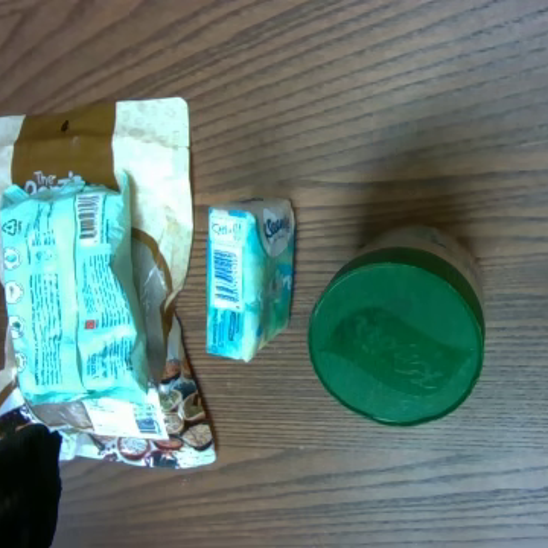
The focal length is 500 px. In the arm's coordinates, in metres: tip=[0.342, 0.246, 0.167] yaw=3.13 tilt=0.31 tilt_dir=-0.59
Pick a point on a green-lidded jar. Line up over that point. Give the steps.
Green-lidded jar: at (396, 318)
Going straight down, the gripper lands at: (384, 306)
Offset right in the image ≈ 0.004 m
Offset up in the image ≈ -0.004 m
Image right, in the arm's axes = (cos(yaw), sin(yaw)) = (cos(3.13), sin(3.13)) = (-1.000, 0.012)
Image up, in the arm's axes = (-sin(yaw), cos(yaw)) = (-0.012, -1.000)
Move = offset right * image right + offset up * image up = 0.004 * (-1.000, 0.012) + (-0.004) * (-0.012, -1.000) = (-0.004, 0.004) m
Goal = tip + move = (0.342, 0.246) + (-0.004, 0.004) = (0.338, 0.250) m
Length of the move = sqrt((-0.004)^2 + 0.004^2) = 0.006 m
Lined up before the move (within 0.02 m)? 0.006 < 0.02, so yes
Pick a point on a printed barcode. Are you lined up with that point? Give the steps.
Printed barcode: at (89, 200)
Going straight down, the gripper lands at: (384, 306)
Offset right in the image ≈ -0.169 m
Offset up in the image ≈ 0.026 m
Image right, in the arm's axes = (cos(yaw), sin(yaw)) = (cos(3.13), sin(3.13)) = (-1.000, 0.012)
Image up, in the arm's axes = (-sin(yaw), cos(yaw)) = (-0.012, -1.000)
Move = offset right * image right + offset up * image up = -0.169 * (-1.000, 0.012) + 0.026 * (-0.012, -1.000) = (0.169, -0.028) m
Goal = tip + move = (0.342, 0.246) + (0.169, -0.028) = (0.511, 0.218) m
Length of the move = sqrt(0.169^2 + (-0.028)^2) = 0.171 m
Lined up (within 0.02 m)? 0.171 >= 0.02, so no
